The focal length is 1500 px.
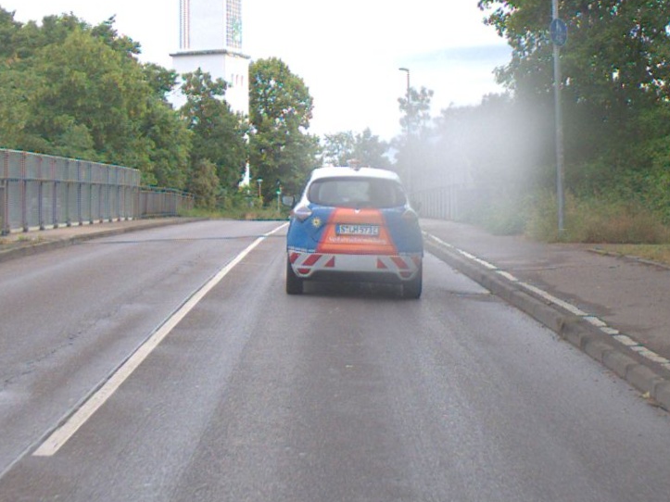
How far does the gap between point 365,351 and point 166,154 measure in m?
59.1

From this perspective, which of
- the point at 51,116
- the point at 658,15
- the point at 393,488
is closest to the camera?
the point at 393,488

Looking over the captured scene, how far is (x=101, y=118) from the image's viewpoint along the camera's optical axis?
62.3 metres

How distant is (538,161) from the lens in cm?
4210

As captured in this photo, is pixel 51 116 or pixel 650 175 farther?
pixel 51 116

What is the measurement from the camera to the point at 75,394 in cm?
1015

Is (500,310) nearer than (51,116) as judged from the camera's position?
Yes

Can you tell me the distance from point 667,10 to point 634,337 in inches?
1178

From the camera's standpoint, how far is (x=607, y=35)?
39437mm

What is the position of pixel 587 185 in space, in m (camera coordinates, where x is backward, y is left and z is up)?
(-38.58, -6.53, 1.60)

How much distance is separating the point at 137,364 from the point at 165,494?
15.1ft

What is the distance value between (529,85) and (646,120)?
3.51m

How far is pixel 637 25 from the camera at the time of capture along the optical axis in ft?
129

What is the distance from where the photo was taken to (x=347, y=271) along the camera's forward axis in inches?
694

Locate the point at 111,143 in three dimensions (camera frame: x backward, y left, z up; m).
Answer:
(-63.79, 9.52, 4.38)

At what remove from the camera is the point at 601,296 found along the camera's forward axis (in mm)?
16844

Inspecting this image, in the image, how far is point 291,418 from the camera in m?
9.39

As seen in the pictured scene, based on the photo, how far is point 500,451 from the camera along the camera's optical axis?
27.3ft

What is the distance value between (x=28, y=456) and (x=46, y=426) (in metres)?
0.78

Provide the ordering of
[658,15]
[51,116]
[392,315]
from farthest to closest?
[51,116] > [658,15] > [392,315]

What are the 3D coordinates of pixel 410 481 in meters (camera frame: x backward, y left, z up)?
(-7.48, -0.37, -1.09)

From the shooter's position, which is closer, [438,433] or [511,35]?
[438,433]

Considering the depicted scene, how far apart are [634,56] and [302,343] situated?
102 feet
